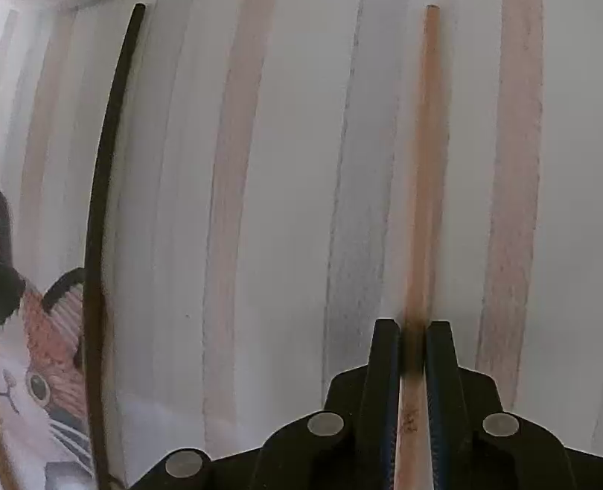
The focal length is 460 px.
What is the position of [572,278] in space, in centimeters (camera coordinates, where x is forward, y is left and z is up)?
(12.4, -8.3, -1.2)

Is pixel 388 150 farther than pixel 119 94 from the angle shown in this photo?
No

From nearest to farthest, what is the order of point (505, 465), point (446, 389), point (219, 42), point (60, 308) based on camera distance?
point (505, 465) → point (446, 389) → point (219, 42) → point (60, 308)

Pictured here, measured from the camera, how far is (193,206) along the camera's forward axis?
0.16 metres

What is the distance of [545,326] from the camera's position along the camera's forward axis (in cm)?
12.7

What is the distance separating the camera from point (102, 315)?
174mm

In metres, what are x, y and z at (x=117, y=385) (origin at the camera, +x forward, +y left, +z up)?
(0.175, 0.079, -0.058)

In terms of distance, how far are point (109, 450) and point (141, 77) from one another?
0.515ft

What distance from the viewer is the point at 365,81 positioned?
0.14 m

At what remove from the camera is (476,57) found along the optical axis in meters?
0.13

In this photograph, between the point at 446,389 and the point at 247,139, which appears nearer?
the point at 446,389

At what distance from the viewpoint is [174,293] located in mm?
163

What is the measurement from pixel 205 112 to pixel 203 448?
12.5 cm

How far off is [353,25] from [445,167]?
58 millimetres

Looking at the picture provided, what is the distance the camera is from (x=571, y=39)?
0.12 metres

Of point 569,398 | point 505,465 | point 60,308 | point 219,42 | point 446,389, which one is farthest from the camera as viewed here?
point 60,308

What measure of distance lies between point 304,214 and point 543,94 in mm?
86

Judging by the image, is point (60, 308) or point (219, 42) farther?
point (60, 308)

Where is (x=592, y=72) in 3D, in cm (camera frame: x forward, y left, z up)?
(11.9, -9.2, 5.7)

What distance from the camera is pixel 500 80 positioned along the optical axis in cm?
12.8

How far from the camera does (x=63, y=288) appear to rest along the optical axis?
181 mm

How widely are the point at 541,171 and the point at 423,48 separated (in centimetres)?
5.5

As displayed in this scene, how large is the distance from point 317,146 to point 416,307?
0.06 meters
